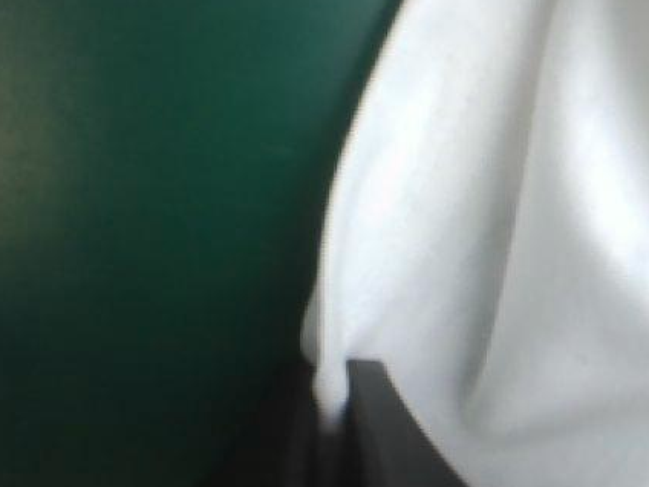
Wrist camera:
**Question:** Distance of the T-shirt seen at 579,190 relative to point 599,62, in centimeters? Answer in JSON.
**Answer:** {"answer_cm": 1.9}

**Question:** Let me know the depth of point 554,186. (Unit: centimeters) Answer in JSON.
**Answer:** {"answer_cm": 11.1}

**Question:** What's the camera's distance to the T-shirt seen at 579,190, in centimeters? Answer in JSON.
**Answer:** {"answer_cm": 11.1}

